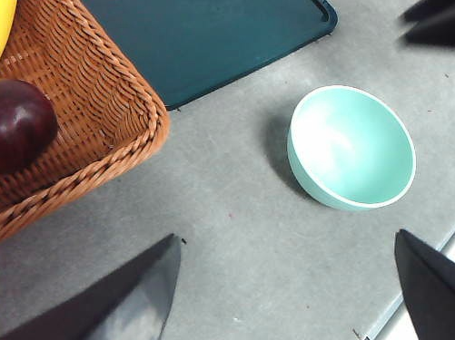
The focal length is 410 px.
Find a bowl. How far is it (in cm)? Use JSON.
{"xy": [350, 146], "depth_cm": 43.1}
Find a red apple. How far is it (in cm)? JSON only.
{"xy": [24, 126], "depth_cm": 26.6}
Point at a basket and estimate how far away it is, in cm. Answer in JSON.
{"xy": [113, 121], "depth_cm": 32.6}
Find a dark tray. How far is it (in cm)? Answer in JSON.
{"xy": [202, 17], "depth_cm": 43.7}
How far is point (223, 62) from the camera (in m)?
0.419
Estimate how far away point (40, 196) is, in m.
0.250
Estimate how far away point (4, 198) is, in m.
0.290
